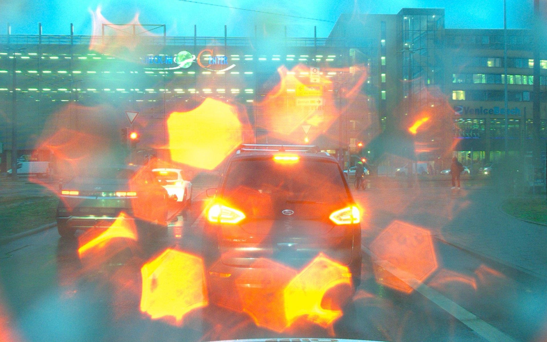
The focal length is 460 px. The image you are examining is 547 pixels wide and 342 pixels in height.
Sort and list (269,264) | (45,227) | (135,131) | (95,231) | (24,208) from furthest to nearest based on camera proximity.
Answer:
(135,131)
(24,208)
(45,227)
(95,231)
(269,264)

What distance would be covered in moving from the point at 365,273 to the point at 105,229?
6.70 metres

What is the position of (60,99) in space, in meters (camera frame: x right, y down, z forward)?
(-37.75, -11.32, 79.72)

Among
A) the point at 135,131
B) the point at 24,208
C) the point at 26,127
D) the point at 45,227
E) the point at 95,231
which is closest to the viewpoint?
the point at 95,231

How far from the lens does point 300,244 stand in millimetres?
4664

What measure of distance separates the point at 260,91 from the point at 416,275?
2138 centimetres

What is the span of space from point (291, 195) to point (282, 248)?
0.52 metres

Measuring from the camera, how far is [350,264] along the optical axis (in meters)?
4.74

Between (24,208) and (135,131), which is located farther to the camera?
(135,131)

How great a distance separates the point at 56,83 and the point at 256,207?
85.4m

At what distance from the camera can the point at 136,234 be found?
977 centimetres

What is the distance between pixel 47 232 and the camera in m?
10.7

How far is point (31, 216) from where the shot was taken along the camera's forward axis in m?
13.2

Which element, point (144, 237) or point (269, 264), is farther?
point (144, 237)

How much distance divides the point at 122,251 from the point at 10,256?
2.23m

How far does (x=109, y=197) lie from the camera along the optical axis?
9.71m

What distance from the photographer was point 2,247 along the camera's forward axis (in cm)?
887

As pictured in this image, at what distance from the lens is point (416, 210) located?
1461 cm

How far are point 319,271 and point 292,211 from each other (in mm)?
635

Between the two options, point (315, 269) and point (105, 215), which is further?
point (105, 215)

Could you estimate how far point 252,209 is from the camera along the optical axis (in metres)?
4.70

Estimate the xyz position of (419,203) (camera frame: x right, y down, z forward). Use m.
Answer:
(5.19, 1.22, 16.90)

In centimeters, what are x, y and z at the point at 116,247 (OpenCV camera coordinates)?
(-335, 158, 957)
